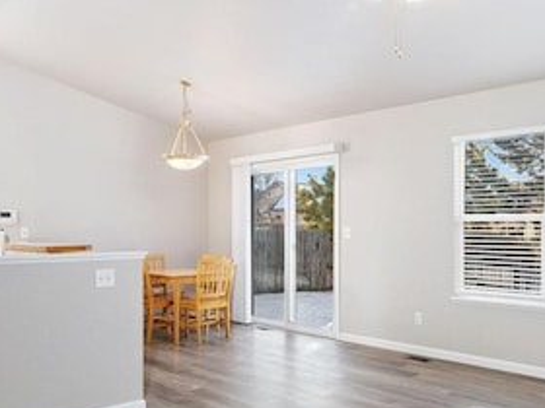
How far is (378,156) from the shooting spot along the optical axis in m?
6.21

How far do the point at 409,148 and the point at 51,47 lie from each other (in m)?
3.81

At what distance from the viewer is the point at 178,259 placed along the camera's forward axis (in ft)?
28.4

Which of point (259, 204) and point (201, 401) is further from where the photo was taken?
point (259, 204)

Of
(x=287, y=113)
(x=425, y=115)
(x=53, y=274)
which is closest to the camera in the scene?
(x=53, y=274)

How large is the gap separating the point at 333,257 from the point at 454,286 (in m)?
1.90

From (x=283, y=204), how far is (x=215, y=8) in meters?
3.31

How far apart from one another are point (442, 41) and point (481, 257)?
1.99m

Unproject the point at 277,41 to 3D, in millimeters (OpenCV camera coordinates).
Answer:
(83, -1369, 5214)

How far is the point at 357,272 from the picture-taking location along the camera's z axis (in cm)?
643

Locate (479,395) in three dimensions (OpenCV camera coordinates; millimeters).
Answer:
(1569, 1461, 4163)

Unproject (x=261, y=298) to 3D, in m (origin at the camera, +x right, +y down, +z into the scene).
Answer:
(-0.10, 1.29, 8.09)

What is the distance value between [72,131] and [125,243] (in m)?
1.51

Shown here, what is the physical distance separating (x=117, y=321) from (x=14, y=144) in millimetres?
3927

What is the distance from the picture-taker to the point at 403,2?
414 cm

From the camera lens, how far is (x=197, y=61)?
241 inches

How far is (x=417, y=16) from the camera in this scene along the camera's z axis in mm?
4252

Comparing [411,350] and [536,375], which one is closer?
[536,375]

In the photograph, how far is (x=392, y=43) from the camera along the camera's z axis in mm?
4750

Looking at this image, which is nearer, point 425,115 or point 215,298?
point 425,115

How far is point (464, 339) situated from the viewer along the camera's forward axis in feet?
17.1

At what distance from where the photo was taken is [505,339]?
4854 millimetres

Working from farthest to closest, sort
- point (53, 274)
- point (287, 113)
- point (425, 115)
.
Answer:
point (287, 113) → point (425, 115) → point (53, 274)
